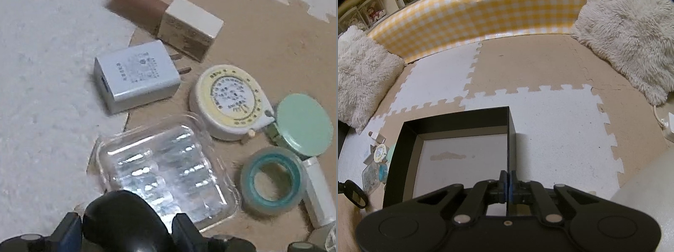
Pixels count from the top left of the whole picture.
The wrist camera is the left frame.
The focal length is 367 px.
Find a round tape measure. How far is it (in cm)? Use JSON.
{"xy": [231, 98], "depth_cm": 23.4}
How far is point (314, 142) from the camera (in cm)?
23.4
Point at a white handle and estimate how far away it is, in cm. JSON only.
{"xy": [319, 194], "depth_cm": 21.5}
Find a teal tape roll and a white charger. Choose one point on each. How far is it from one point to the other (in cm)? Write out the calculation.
Teal tape roll: pixel (272, 179), depth ≈ 23.4 cm
White charger: pixel (138, 76), depth ≈ 22.5 cm
Offset in the image plane ≈ 11.4 cm
Depth offset = 23.4 − 22.5 = 0.9 cm
Straight-line distance = √(offset in the image plane² + depth offset²) = √(11.4² + 0.9²) = 11.4 cm
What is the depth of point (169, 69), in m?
0.229
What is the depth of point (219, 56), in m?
0.267
